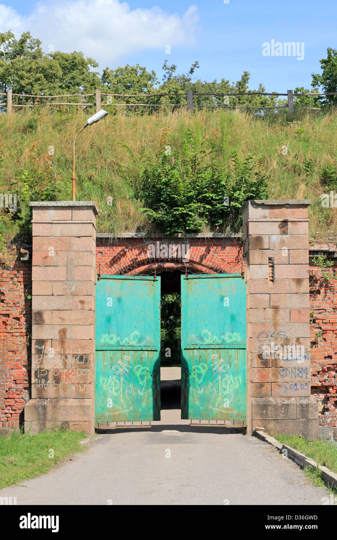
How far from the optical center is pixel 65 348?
9961 millimetres

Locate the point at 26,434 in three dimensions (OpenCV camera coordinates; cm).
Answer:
(-249, 288, 932)

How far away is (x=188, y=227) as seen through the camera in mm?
12812

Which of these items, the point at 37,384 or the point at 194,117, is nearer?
the point at 37,384

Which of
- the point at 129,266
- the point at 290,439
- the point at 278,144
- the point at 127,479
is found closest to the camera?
the point at 127,479

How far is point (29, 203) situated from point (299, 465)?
6.52 m

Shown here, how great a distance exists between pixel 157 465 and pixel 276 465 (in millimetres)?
1619

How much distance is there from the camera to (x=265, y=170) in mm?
14750

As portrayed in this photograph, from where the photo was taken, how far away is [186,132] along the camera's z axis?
16.8 meters

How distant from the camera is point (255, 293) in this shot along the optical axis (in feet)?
33.1

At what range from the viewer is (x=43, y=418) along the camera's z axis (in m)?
9.77

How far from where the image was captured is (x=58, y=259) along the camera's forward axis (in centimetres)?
1011

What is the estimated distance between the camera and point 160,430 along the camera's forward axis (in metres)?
11.1

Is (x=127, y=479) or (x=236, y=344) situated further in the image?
(x=236, y=344)

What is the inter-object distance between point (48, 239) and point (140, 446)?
417 centimetres

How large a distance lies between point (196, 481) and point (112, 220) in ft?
26.1

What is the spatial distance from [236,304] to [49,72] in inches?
1058

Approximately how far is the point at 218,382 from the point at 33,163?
8.12 m

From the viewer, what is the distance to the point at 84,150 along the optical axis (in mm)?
16250

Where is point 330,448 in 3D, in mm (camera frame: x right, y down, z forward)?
(2475, 2730, 8125)

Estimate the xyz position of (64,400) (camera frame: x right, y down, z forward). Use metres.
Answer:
(-1.93, 2.42, 9.84)
